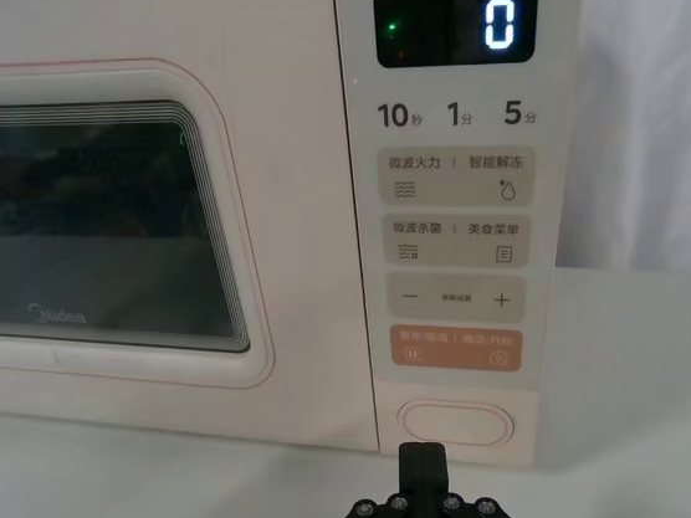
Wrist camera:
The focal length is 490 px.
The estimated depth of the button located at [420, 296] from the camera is 21 cm.
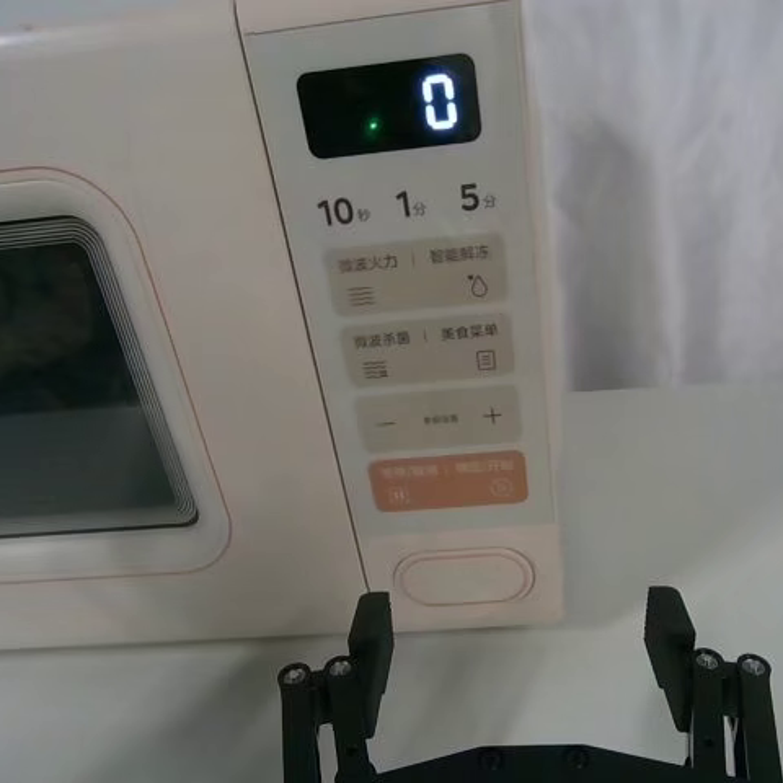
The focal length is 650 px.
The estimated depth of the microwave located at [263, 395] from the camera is 23 cm.
